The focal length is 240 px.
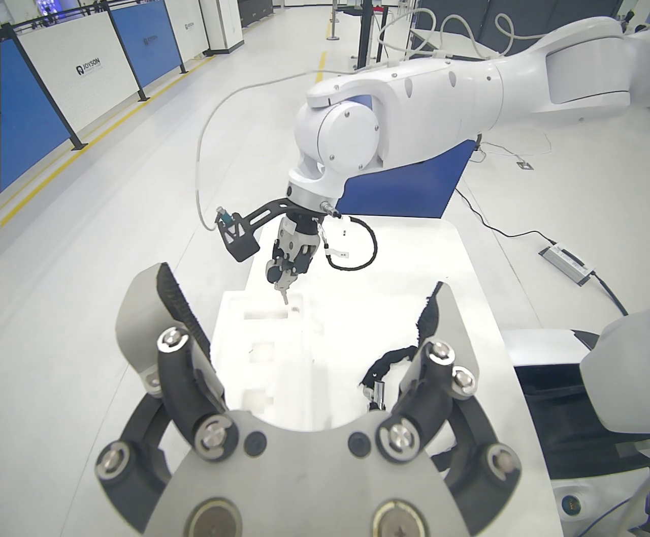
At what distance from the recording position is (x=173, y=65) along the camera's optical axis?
385.6 cm

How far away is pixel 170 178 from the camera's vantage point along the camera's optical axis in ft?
6.694

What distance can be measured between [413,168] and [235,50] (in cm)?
644.7

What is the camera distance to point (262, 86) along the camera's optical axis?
3400 mm

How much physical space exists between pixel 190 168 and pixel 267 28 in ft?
21.891

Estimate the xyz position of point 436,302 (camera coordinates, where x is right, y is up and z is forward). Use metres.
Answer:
(0.054, -0.013, 0.104)

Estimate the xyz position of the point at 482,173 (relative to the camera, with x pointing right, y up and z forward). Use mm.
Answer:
(1489, 867, 2041)

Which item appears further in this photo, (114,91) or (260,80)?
(260,80)

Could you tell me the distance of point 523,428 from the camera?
1.334 ft

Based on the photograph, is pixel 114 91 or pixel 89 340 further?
pixel 114 91

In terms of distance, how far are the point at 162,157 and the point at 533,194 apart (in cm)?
327.8

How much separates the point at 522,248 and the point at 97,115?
4458 mm

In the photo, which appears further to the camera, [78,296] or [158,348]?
[78,296]

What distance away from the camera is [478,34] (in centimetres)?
270.8

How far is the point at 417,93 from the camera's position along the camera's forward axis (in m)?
0.250

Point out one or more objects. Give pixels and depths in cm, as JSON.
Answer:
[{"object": "small metal key", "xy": [284, 297], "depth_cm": 45.8}]

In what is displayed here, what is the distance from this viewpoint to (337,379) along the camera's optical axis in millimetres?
477

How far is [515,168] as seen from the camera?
81.98 inches
